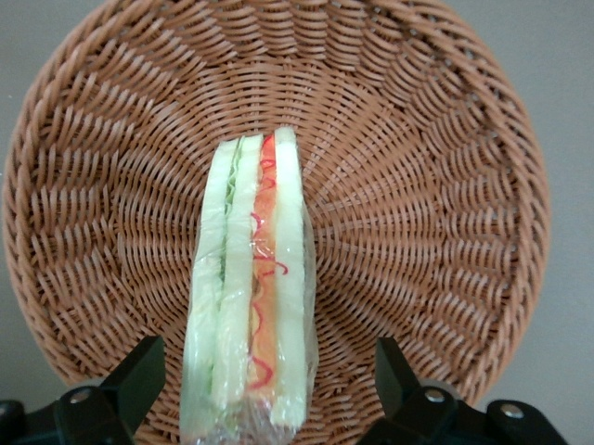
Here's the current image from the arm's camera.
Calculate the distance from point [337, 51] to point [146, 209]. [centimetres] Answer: The distance of point [337, 51] from point [146, 209] is about 15.3 centimetres.
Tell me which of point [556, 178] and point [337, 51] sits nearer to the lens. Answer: In the depth comparison of point [556, 178] and point [337, 51], the closer one is point [337, 51].
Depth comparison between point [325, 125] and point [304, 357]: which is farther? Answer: Of point [325, 125] and point [304, 357], the one farther from the camera is point [325, 125].
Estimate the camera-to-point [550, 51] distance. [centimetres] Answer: From the viewpoint of this photo, point [550, 51] is 22.5 centimetres away.
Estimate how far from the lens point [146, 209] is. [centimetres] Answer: From where the picture was taken, point [146, 209] is about 23.5 centimetres away.
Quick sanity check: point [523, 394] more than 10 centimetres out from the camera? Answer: Yes.
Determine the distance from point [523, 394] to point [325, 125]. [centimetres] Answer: In the real scene, point [523, 394] and point [325, 125] are separated by 24.3 centimetres, point to point.
